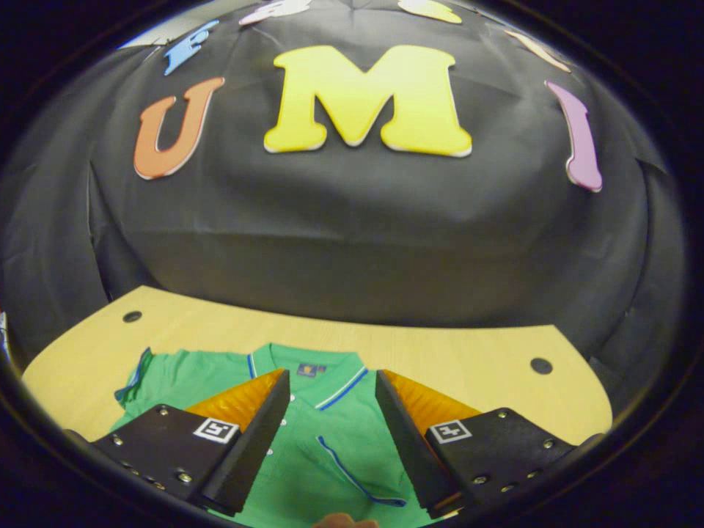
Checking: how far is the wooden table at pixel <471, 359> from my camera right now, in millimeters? 335mm.
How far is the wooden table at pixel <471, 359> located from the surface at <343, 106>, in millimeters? 533mm.
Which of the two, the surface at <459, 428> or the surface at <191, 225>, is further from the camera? The surface at <191, 225>.
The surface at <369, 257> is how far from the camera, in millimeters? 395mm.
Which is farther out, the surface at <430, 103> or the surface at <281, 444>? The surface at <430, 103>.
